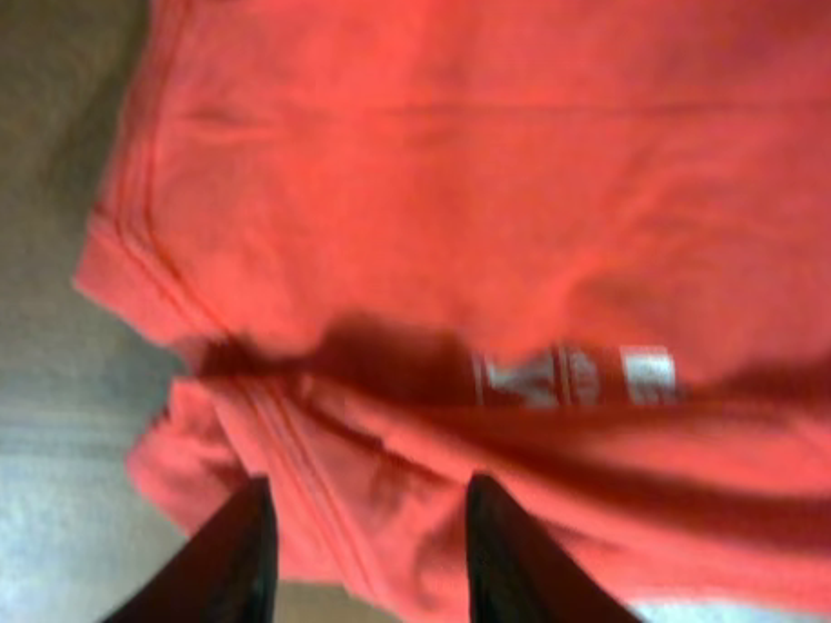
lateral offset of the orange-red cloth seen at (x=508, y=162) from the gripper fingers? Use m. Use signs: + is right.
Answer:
+0.04
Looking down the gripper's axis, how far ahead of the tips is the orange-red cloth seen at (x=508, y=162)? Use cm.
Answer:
12
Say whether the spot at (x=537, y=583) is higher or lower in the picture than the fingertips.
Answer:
lower
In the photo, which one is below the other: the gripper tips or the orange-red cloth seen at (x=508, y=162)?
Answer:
the gripper tips
